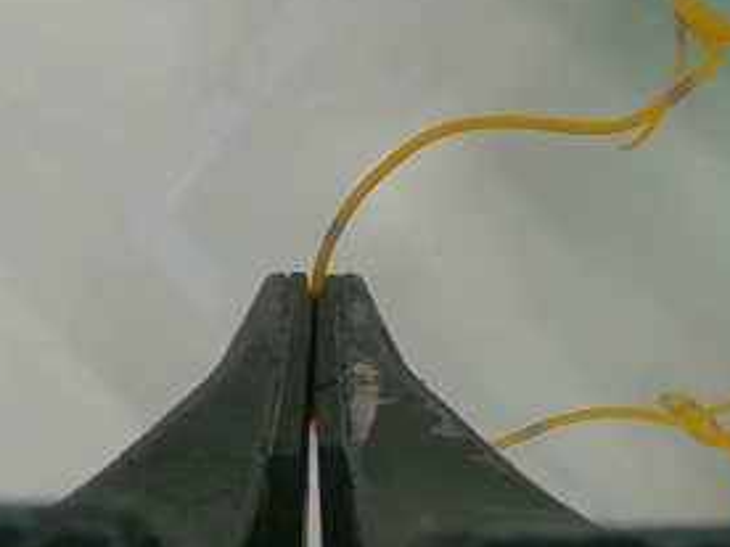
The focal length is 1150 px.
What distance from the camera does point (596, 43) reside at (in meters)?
0.27

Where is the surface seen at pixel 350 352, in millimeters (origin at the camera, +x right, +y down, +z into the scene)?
(-2, 8, 113)

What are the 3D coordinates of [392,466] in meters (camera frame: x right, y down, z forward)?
(0.002, 0.014, 0.086)

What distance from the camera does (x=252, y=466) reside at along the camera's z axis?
0.09 metres

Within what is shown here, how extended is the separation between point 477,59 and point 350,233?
0.178 ft

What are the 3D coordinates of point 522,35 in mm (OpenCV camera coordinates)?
(39, -59, 279)

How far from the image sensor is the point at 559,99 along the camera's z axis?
276mm

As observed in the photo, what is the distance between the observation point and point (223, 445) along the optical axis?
0.296 ft

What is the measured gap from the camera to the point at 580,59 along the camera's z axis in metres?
0.27

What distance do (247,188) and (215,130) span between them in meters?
0.02

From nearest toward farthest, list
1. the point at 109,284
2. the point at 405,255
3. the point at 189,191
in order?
the point at 189,191 → the point at 405,255 → the point at 109,284

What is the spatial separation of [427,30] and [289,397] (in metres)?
0.17

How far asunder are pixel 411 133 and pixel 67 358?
115 mm

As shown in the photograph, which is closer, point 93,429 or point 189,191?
point 189,191

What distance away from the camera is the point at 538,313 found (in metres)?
0.28

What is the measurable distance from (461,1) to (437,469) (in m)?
0.19

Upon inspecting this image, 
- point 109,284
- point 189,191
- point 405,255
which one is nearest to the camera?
point 189,191

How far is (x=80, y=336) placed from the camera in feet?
1.04

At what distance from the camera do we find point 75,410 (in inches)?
12.52

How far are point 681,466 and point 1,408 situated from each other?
7.25 inches

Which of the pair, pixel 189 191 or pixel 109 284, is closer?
pixel 189 191

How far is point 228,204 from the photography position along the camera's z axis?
0.756 feet
